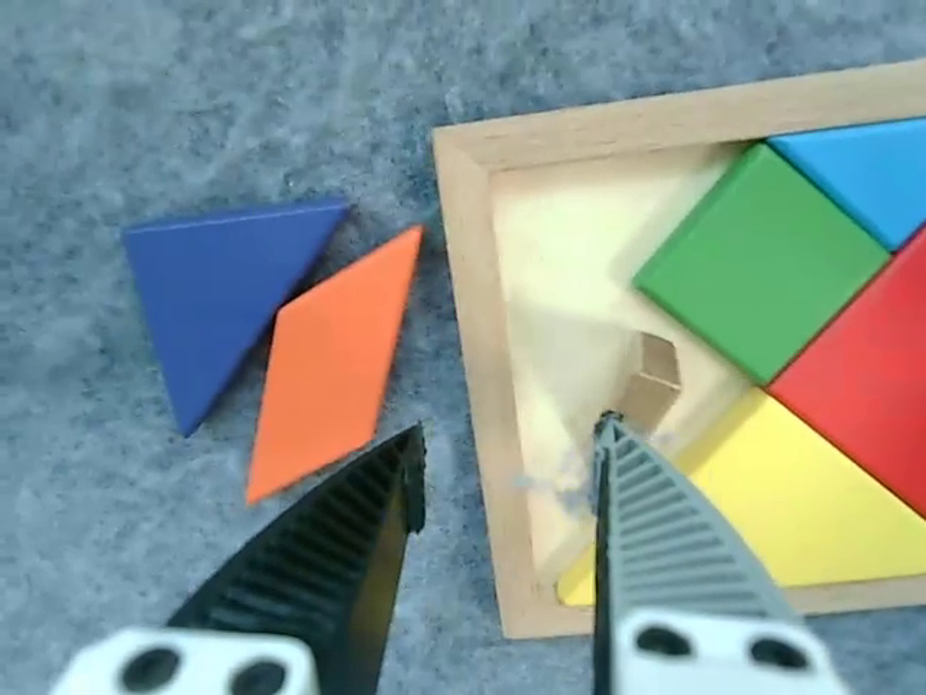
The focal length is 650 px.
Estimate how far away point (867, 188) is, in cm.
12.2
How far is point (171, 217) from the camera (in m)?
0.137
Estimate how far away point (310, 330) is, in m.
0.136
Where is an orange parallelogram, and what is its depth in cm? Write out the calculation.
Location: (334, 364)
Endpoints: (271, 349), (386, 377)
Span in the image = sqrt((386 - 271)**2 + (377 - 349)**2) = 118 px
True span ~ 2.5 cm
Depth = focal length * true span / span in the image = 650 * 2.5 / 118 = 13.8 cm
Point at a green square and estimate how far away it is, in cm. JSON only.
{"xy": [760, 267], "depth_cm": 12.7}
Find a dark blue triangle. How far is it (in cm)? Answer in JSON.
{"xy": [219, 297], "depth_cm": 13.4}
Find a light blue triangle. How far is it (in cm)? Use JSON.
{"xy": [868, 165], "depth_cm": 12.1}
